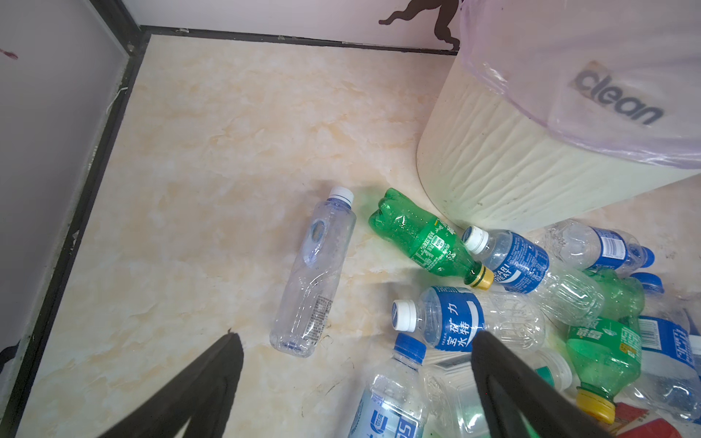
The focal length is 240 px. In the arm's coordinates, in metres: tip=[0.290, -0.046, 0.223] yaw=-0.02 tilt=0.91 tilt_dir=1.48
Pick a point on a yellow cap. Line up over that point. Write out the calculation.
Yellow cap: pixel (595, 405)
Where the gripper would land: (334, 338)
Offset right in the picture ≈ 0.280 m
Offset up in the picture ≈ -0.063 m
Picture right, in the arm's axes = (cos(yaw), sin(yaw)) = (cos(-0.02), sin(-0.02)) = (1.000, -0.020)
Picture up, in the arm's axes = (-sin(yaw), cos(yaw)) = (0.020, 1.000)
Move = offset right × picture right + offset up × picture up = 0.280 × (1.000, -0.020) + (-0.063) × (0.020, 1.000) = (0.279, -0.069) m
Goal = tip + move = (0.290, -0.046) + (0.279, -0.069) = (0.569, -0.115) m
Length of the move = √(0.279² + (-0.069)²) = 0.287 m
Already lined up (within 0.02 m)? 0.287 ≥ 0.02, so no
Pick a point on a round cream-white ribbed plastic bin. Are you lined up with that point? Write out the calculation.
Round cream-white ribbed plastic bin: pixel (502, 177)
Where the gripper would land: (334, 338)
Offset right in the picture ≈ 0.159 m
Offset up in the picture ≈ 0.136 m
Picture right, in the arm's axes = (cos(yaw), sin(yaw)) = (cos(-0.02), sin(-0.02)) = (1.000, -0.020)
Picture up, in the arm's axes = (-sin(yaw), cos(yaw)) = (0.020, 1.000)
Move = offset right × picture right + offset up × picture up = 0.159 × (1.000, -0.020) + 0.136 × (0.020, 1.000) = (0.162, 0.133) m
Goal = tip + move = (0.290, -0.046) + (0.162, 0.133) = (0.452, 0.087) m
Length of the move = √(0.162² + 0.133²) = 0.210 m
Lined up (within 0.02 m)? 0.210 ≥ 0.02, so no
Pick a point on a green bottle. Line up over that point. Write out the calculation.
Green bottle: pixel (429, 242)
Where the gripper would land: (334, 338)
Offset right in the picture ≈ 0.105 m
Offset up in the picture ≈ 0.094 m
Picture right, in the arm's axes = (cos(yaw), sin(yaw)) = (cos(-0.02), sin(-0.02)) = (1.000, -0.020)
Picture up, in the arm's axes = (-sin(yaw), cos(yaw)) = (0.020, 1.000)
Move = offset right × picture right + offset up × picture up = 0.105 × (1.000, -0.020) + 0.094 × (0.020, 1.000) = (0.107, 0.092) m
Goal = tip + move = (0.290, -0.046) + (0.107, 0.092) = (0.397, 0.046) m
Length of the move = √(0.107² + 0.092²) = 0.141 m
Already lined up (within 0.02 m)? 0.141 ≥ 0.02, so no
